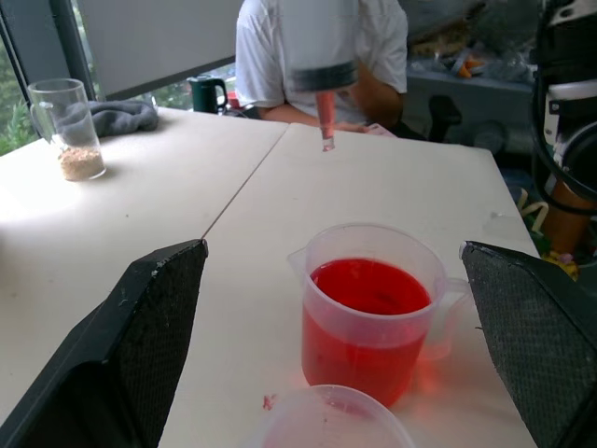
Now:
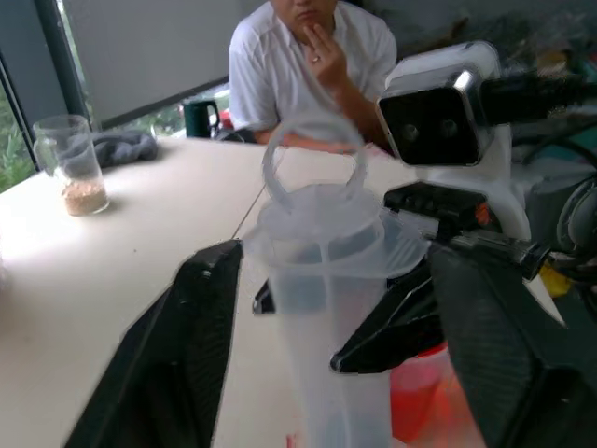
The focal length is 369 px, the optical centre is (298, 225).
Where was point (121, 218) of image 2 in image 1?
[116, 185]
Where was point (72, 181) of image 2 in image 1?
[69, 147]
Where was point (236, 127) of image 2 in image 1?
[242, 104]
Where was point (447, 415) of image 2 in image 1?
[430, 387]
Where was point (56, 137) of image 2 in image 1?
[54, 103]
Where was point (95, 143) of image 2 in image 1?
[94, 111]
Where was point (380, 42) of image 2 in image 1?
[390, 19]
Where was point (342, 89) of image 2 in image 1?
hidden
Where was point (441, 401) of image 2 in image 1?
[426, 373]
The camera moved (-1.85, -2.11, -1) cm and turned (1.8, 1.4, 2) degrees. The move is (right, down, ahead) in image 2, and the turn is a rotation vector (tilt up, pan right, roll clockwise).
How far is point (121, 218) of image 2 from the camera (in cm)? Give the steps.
Match in image 1: (116, 185)
Lens distortion: small
Without the rotation = (116, 185) rotated by (-1.8, -1.4, -2) degrees = (104, 203)
Parallax in x = 104 - 121 = -17 px
Pixels from centre = 104 - 298 = -194 px
Depth = (focal length × move right - pixels from centre × move ahead) / parallax = (369 × (-1.85) - (-194) × (-1)) / (-17) = (-682.65 - 194) / (-17) = -876.65 / (-17) = 51.6 cm
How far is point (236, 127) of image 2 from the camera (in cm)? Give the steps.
Match in image 1: (242, 104)
Lens distortion: small
Without the rotation = (242, 104) rotated by (-1.8, -1.4, -2) degrees = (229, 118)
Parallax in y = 118 - 127 = -9 px, too small to triangulate
Estimated depth ≈ 103.6 cm
